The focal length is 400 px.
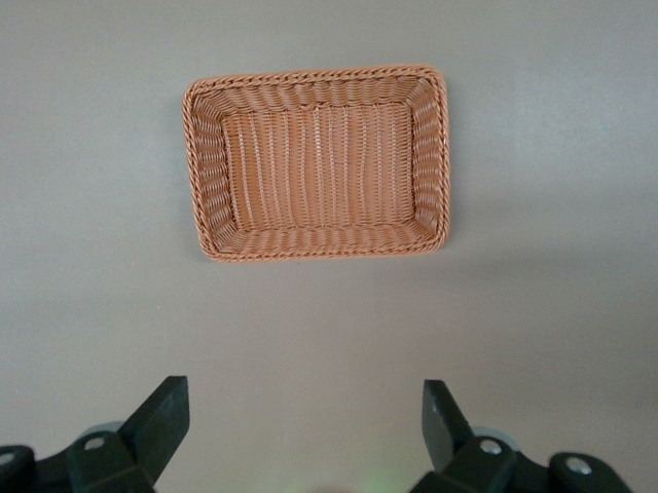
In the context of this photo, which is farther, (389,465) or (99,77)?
(389,465)

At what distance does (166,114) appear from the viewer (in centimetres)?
58.4

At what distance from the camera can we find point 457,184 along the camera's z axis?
59.0 centimetres

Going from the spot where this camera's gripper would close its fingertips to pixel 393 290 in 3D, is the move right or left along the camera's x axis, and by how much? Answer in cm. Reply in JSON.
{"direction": "right", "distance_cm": 10.5}

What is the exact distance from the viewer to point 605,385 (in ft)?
2.098

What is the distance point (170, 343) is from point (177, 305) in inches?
2.65

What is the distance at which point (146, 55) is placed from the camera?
57.0 centimetres

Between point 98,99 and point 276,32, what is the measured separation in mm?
280

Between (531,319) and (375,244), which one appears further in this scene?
(531,319)

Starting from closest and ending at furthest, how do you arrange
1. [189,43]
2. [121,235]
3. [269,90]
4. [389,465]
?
1. [269,90]
2. [189,43]
3. [121,235]
4. [389,465]

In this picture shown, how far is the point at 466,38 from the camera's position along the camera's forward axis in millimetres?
553

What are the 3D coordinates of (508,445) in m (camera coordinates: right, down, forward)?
(0.048, 0.053, 0.107)

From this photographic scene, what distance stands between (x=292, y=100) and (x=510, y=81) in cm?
31.0

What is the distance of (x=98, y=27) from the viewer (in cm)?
56.4

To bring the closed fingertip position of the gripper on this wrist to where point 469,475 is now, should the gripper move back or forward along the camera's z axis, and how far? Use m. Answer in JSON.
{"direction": "back", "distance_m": 0.072}

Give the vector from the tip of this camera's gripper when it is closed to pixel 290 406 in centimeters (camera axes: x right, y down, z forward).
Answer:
(-5.9, 19.7, 49.8)

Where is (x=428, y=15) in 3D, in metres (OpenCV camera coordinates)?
(0.133, -0.327, 0.550)

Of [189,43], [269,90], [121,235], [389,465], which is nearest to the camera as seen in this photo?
[269,90]

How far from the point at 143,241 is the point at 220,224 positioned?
140mm

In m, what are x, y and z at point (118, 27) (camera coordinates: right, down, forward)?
(-0.305, -0.320, 0.564)

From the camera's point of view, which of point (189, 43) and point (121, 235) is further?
point (121, 235)

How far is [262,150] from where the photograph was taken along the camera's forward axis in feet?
1.920

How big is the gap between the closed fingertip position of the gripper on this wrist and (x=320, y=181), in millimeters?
459

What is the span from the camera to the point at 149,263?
0.626 meters

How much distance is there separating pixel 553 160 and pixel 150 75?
1.973 ft

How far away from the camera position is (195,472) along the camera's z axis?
691mm

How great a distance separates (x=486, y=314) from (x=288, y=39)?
507mm
